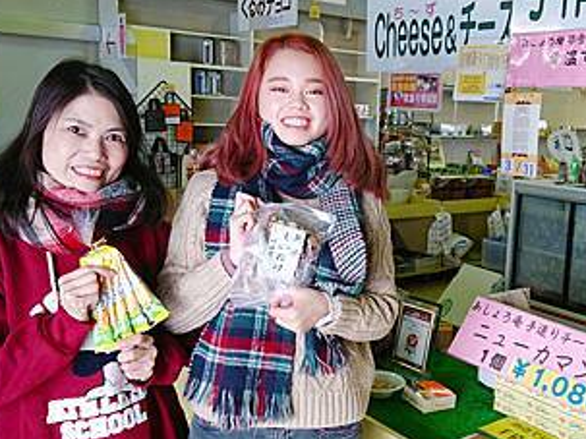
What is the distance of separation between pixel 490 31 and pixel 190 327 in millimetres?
1878

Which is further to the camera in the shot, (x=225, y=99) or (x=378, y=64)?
(x=225, y=99)

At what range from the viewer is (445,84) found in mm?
10267

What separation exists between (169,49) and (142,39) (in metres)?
0.35

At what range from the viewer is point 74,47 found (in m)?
8.22

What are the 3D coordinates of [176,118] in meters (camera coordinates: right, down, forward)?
(-1.33, -1.17, 8.18)

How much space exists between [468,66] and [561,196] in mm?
962

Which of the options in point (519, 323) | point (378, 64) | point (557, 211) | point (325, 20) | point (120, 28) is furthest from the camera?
point (325, 20)

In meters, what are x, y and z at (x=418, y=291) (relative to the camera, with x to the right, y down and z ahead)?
(1.12, 0.63, 5.99)

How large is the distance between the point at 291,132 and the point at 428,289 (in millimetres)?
5020

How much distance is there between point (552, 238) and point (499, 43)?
1.60m

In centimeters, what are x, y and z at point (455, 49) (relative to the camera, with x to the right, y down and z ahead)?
(67, -71, 280)

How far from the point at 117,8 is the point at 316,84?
7123mm

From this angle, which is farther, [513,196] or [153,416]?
[513,196]

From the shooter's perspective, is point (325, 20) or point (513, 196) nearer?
point (513, 196)

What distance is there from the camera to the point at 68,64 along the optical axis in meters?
1.36

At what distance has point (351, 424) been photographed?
132 cm

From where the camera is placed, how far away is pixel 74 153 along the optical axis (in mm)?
1320

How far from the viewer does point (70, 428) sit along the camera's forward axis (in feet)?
4.39

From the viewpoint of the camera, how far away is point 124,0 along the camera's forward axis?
816 centimetres

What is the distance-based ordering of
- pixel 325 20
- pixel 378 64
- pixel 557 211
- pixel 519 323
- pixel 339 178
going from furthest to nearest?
pixel 325 20
pixel 557 211
pixel 378 64
pixel 519 323
pixel 339 178

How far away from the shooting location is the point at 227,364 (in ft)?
4.19

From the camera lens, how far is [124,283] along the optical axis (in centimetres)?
125
